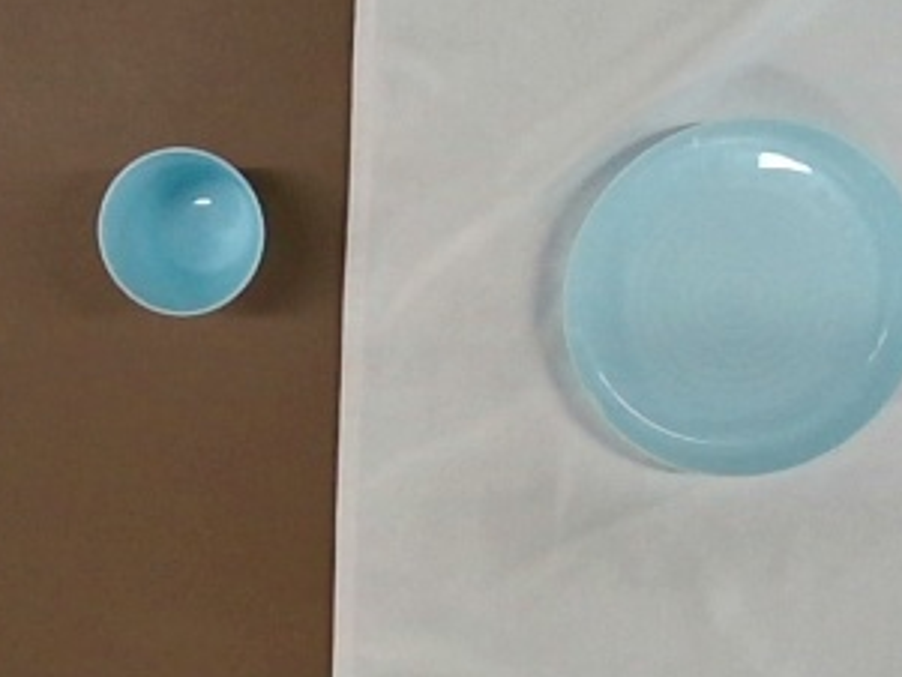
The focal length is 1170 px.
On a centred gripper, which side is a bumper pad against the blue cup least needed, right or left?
right
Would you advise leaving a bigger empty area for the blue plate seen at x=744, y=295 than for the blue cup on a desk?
yes
